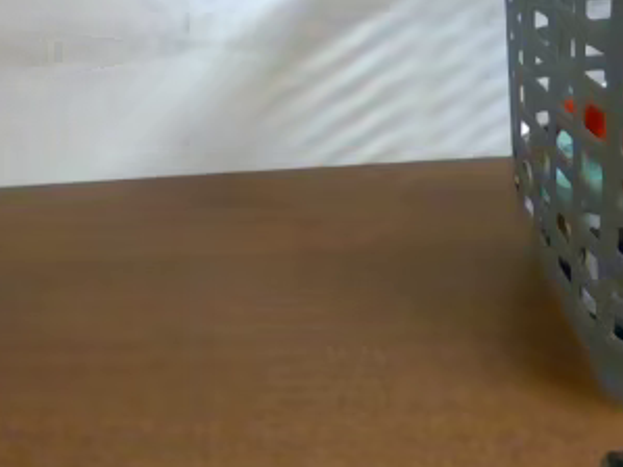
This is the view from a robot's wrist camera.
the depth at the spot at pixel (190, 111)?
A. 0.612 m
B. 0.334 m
A

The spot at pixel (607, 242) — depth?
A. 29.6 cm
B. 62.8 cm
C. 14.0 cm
A

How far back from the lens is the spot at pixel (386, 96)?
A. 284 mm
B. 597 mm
B

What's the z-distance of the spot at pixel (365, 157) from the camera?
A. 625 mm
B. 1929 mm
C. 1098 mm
A

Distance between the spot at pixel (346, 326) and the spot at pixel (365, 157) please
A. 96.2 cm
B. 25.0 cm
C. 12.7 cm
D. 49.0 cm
B

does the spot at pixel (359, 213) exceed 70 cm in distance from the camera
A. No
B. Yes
A

